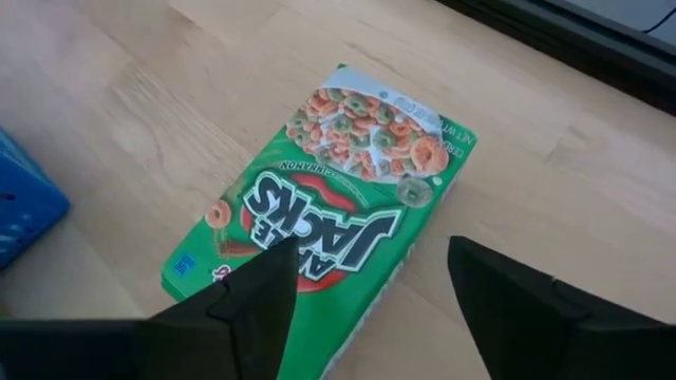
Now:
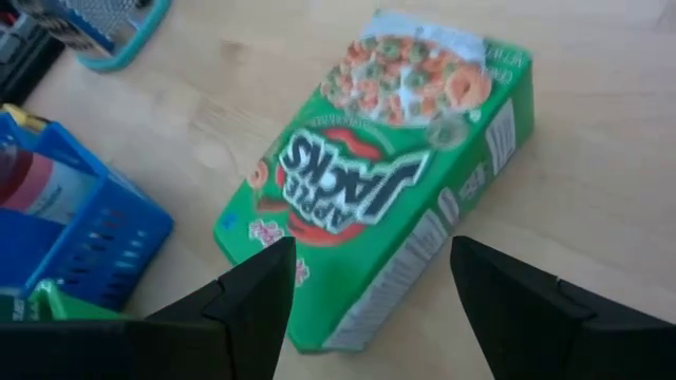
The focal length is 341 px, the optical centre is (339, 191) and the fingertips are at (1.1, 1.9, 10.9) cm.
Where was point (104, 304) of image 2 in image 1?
out of view
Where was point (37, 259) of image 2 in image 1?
out of view
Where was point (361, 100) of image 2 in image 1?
[332, 151]
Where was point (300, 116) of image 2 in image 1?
[265, 155]
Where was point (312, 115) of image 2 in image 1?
[279, 157]
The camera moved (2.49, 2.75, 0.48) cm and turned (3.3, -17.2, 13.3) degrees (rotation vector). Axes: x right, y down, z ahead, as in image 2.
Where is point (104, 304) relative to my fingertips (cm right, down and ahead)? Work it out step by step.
Same point in image 1: out of view, so can't triangulate
Estimated depth ~ 19.6 cm
Right of the camera ~ -13.7 cm
Down from the camera ~ 6.6 cm
Offset = (right, down, depth) - fingertips = (-13.7, 6.6, 19.6) - (1.1, 1.9, 10.9) = (-14.8, 4.7, 8.7) cm
Would the fingertips close on that exact spot? no
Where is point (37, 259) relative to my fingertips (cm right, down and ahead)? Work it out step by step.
Same point in image 1: out of view, so can't triangulate
Estimated depth ~ 24.1 cm
Right of the camera ~ -21.7 cm
Down from the camera ~ 4.9 cm
Offset = (right, down, depth) - fingertips = (-21.7, 4.9, 24.1) - (1.1, 1.9, 10.9) = (-22.8, 3.0, 13.2) cm
Would the fingertips close on that exact spot? no
